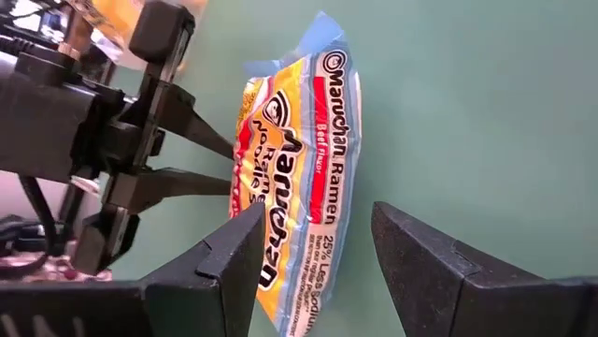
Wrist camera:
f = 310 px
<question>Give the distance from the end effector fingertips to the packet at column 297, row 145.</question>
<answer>41 millimetres</answer>
